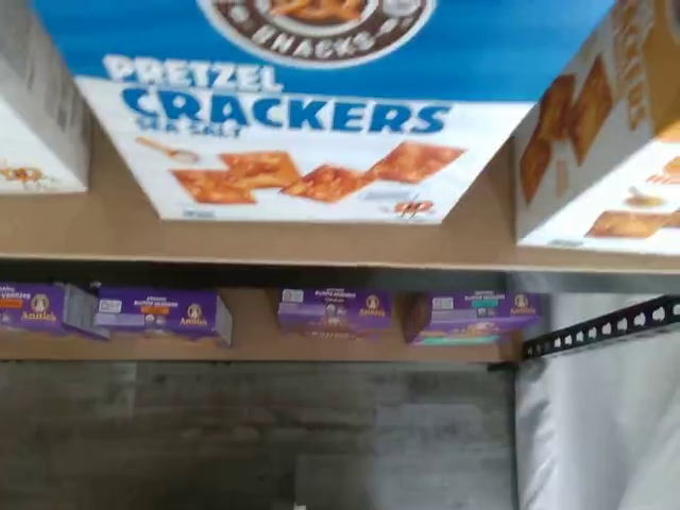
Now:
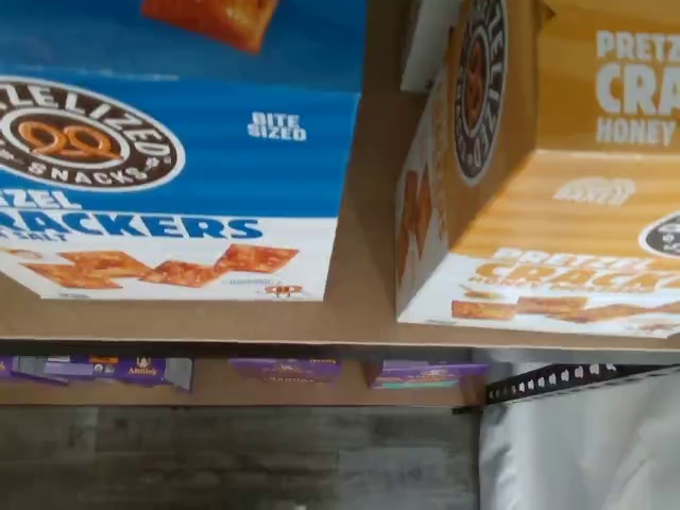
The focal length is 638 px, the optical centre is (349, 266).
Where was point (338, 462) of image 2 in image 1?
[375, 418]
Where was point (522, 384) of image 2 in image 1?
[569, 336]
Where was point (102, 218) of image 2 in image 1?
[294, 105]
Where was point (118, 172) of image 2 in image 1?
[346, 40]
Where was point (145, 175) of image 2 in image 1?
[371, 44]
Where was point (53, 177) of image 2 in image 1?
[272, 48]
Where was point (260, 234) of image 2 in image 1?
[441, 127]
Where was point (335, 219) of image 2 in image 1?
[528, 108]
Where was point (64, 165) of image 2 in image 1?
[294, 30]
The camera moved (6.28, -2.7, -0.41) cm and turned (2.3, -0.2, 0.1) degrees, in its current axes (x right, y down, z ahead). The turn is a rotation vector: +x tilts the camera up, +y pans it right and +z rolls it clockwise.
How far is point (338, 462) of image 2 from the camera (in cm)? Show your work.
Same point in image 1: (375, 418)
Lens distortion: small
With the camera's turn undone = (375, 418) rotated by (-2.3, 0.2, -0.1) degrees = (378, 445)
Parallax in x = 378 − 338 = 40 px
Pixels from centre = 378 − 349 = 29 px
Depth = (focal length × move right − pixels from centre × move ahead) ÷ parallax = (638 × 6.28 − 29 × (-0.41)) ÷ 40 = (4006.64 − (-11.89)) ÷ 40 = 4018.53 ÷ 40 = 100.5 cm
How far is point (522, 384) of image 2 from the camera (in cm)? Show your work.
Same point in image 1: (569, 336)
Lens distortion: small
With the camera's turn undone = (569, 336) rotated by (-2.3, 0.2, -0.1) degrees = (573, 362)
Parallax in x = 573 − 522 = 51 px
Pixels from centre = 573 − 349 = 224 px
Depth = (focal length × move right − pixels from centre × move ahead) ÷ parallax = (638 × 6.28 − 224 × (-0.41)) ÷ 51 = (4006.64 − (-91.84)) ÷ 51 = 4098.48 ÷ 51 = 80.4 cm
